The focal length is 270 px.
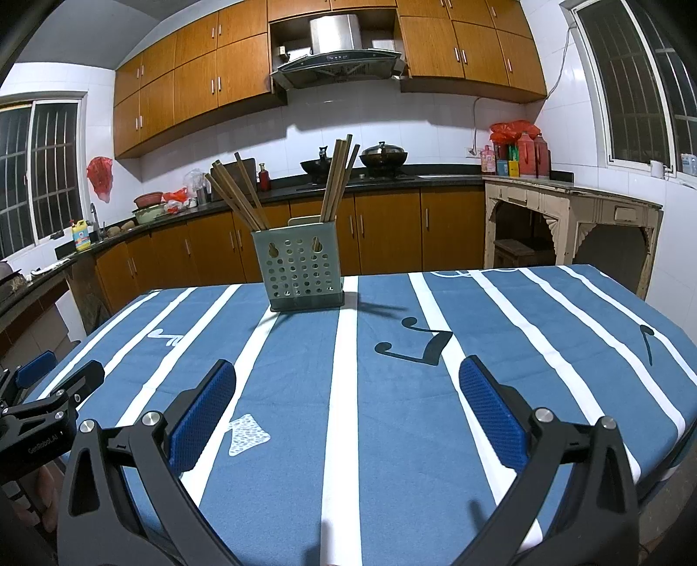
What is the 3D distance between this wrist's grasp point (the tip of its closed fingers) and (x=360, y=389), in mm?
161

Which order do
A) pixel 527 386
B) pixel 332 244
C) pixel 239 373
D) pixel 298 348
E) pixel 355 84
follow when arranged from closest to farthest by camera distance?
pixel 527 386 → pixel 239 373 → pixel 298 348 → pixel 332 244 → pixel 355 84

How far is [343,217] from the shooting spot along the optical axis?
4.966 feet

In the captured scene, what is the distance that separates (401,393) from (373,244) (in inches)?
53.64

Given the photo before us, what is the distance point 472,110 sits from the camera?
166.2 centimetres

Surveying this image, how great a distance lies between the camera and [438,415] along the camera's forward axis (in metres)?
0.222

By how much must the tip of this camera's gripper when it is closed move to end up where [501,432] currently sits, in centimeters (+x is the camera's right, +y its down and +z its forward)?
(4.9, 1.3, -6.2)

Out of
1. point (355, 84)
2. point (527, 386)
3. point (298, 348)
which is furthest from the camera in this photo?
point (355, 84)

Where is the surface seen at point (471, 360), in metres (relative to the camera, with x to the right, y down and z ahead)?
(0.052, 0.033, 0.101)

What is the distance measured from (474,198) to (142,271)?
2243 mm

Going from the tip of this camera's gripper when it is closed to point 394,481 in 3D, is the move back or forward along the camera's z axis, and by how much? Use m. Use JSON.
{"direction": "forward", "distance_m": 0.037}

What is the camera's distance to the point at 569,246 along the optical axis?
700mm

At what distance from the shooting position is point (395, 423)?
0.222 m

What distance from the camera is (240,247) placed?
1609mm

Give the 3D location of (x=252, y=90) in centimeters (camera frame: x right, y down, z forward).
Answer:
(-64.2, -129.1, 138.0)

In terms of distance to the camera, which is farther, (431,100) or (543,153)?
(431,100)

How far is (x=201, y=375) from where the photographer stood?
0.299 meters

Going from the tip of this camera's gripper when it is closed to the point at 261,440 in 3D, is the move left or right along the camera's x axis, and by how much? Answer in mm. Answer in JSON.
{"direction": "left", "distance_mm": 82}

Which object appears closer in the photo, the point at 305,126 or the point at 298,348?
the point at 298,348

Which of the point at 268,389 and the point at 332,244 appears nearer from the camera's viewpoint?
the point at 268,389

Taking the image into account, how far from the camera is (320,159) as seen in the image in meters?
1.484

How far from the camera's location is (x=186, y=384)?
0.280 m

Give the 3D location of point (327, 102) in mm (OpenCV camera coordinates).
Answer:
(-155, -1376, 1724)

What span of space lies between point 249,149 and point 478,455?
2.286m

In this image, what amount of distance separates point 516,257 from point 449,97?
143.9cm

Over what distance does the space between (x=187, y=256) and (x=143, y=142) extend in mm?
1158

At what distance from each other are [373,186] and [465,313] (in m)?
1.202
